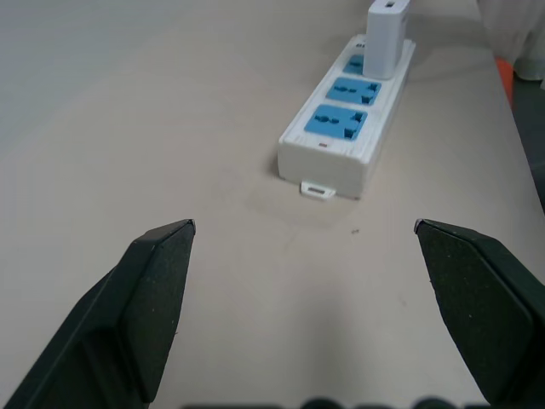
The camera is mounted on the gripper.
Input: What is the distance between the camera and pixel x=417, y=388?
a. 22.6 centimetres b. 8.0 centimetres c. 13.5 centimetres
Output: c
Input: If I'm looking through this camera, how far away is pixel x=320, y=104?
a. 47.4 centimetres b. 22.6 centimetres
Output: b
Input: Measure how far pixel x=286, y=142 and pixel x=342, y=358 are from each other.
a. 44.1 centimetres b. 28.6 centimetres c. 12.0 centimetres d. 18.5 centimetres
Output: c
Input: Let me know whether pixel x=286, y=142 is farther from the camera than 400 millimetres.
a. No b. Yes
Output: a
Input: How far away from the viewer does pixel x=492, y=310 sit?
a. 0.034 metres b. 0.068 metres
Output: b
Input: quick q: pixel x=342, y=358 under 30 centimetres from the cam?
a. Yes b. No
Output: a
